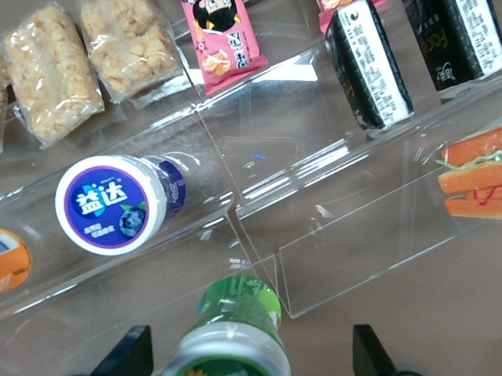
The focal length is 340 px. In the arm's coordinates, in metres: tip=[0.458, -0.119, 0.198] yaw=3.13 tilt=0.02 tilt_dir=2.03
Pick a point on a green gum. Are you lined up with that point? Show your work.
Green gum: pixel (227, 372)
Where the gripper would land: (255, 328)
Gap right in the image ~ -0.009 m
Gap up in the image ~ -0.005 m
Image right, in the arm's axes = (cos(yaw), sin(yaw)) = (cos(3.13), sin(3.13)) = (-1.000, 0.012)
Image up, in the arm's axes = (-sin(yaw), cos(yaw)) = (-0.012, -1.000)
Move = gap right * image right + gap up * image up = -0.009 * (-1.000, 0.012) + (-0.005) * (-0.012, -1.000) = (0.009, 0.005) m
New position = tip + move = (0.458, -0.119) + (0.009, 0.005) = (0.467, -0.114) m
Length of the move = sqrt(0.009**2 + 0.005**2) = 0.010 m
Lined up (within 0.02 m)? 0.010 < 0.02, so yes
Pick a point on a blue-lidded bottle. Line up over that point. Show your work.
Blue-lidded bottle: pixel (114, 204)
Where the gripper would land: (255, 328)
Gap right in the image ~ -0.076 m
Gap up in the image ~ 0.054 m
Image right, in the arm's axes = (cos(yaw), sin(yaw)) = (cos(3.13), sin(3.13)) = (-1.000, 0.012)
Image up, in the arm's axes = (-sin(yaw), cos(yaw)) = (-0.012, -1.000)
Move = gap right * image right + gap up * image up = -0.076 * (-1.000, 0.012) + 0.054 * (-0.012, -1.000) = (0.075, -0.055) m
New position = tip + move = (0.458, -0.119) + (0.075, -0.055) = (0.533, -0.174) m
Length of the move = sqrt(0.075**2 + (-0.055)**2) = 0.093 m
Already lined up (within 0.02 m)? 0.093 >= 0.02, so no
